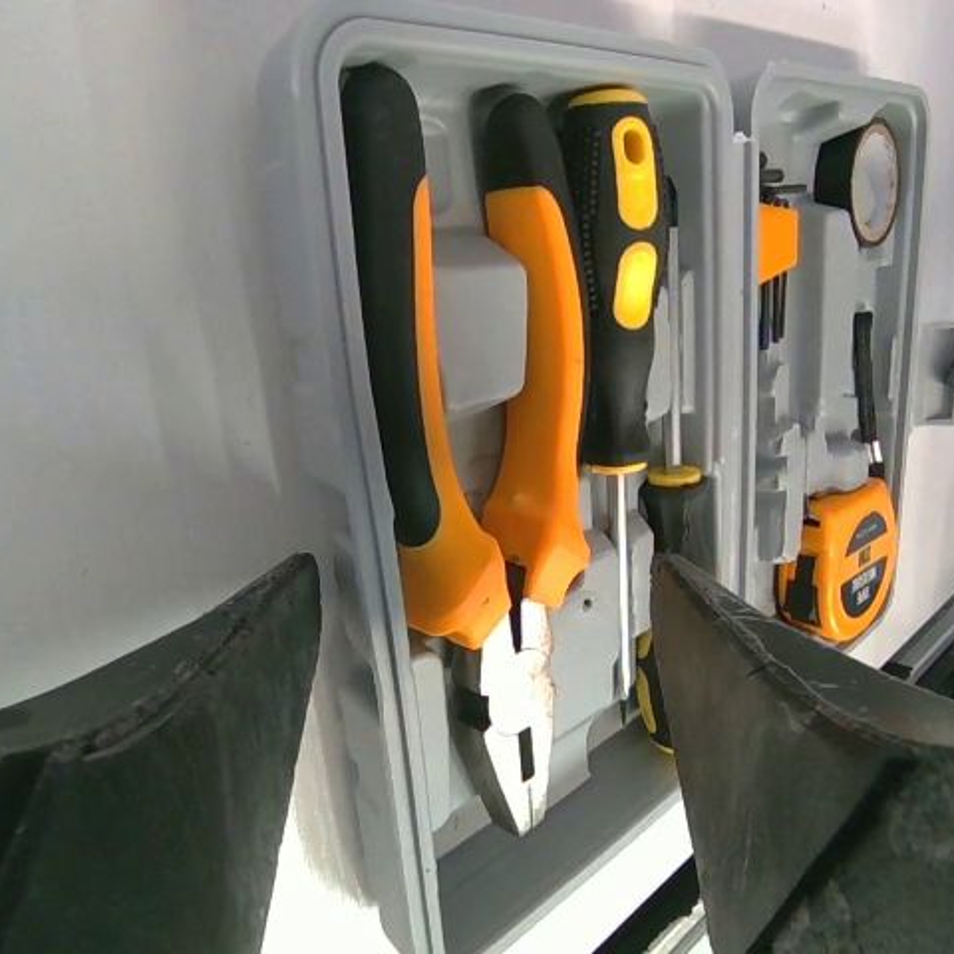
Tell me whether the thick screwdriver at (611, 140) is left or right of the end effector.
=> My answer: right.
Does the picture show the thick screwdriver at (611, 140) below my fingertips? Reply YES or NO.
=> NO.
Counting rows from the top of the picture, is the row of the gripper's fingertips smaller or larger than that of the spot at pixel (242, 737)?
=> The row number is smaller for the gripper's fingertips.
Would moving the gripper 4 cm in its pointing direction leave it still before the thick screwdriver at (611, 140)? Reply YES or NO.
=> YES.
